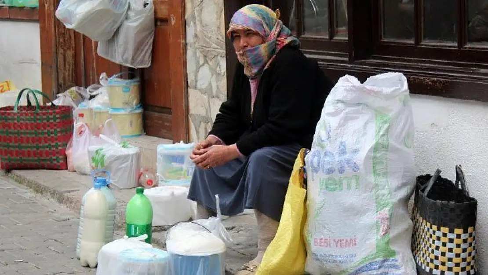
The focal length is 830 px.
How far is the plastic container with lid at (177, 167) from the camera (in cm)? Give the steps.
Opposite edges: (176, 142), (176, 185)
Real span ≈ 31.2 cm
Span in the image = 185 − 142 = 43 px
Distance from the camera = focal length × real span / span in the image = 830 × 31.2 / 43 = 602.2 cm
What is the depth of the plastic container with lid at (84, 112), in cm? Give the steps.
Opposite edges: (81, 102), (90, 127)
Real span ≈ 26.8 cm
Span in the image = √((90 − 81)² + (127 − 102)²) = 27 px
Distance from the camera = focal length × real span / span in the image = 830 × 26.8 / 27 = 823.9 cm
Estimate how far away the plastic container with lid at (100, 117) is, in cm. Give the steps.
Opposite edges: (98, 107), (98, 127)
Real span ≈ 19.2 cm
Span in the image = 127 − 107 = 20 px
Distance from the camera = focal length × real span / span in the image = 830 × 19.2 / 20 = 796.8 cm
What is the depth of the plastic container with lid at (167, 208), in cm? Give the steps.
Opposite edges: (143, 191), (188, 191)
Real span ≈ 29.0 cm
Span in the image = 188 − 143 = 45 px
Distance from the camera = focal length × real span / span in the image = 830 × 29.0 / 45 = 534.9 cm
